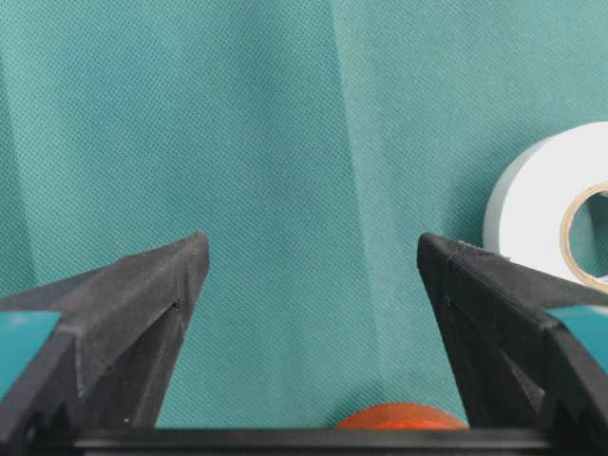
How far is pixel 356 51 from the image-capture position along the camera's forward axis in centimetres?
21.3

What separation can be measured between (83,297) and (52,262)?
0.369 ft

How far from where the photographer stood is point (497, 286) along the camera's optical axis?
113mm

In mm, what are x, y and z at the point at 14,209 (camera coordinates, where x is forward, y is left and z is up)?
(212, 98, 5)

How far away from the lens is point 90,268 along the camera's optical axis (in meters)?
0.212

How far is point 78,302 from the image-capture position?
107 mm

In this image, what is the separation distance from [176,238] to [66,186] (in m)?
0.043

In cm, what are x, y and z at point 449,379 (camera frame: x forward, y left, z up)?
(21.3, -5.5, -5.5)

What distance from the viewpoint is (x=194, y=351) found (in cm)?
21.3

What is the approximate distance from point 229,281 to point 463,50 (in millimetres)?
116

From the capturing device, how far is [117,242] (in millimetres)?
212

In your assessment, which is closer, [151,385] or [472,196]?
[151,385]

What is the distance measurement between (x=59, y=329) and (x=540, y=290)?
0.083 meters

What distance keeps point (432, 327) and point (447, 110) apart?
77 millimetres

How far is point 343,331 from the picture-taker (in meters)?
0.213

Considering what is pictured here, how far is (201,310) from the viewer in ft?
0.698

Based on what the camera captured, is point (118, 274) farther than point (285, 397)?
No

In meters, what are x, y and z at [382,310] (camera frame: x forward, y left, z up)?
(0.213, -0.031, -0.030)

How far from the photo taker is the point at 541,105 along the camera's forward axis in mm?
213

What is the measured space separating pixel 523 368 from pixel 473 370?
0.032 m

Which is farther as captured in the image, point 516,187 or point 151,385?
point 516,187
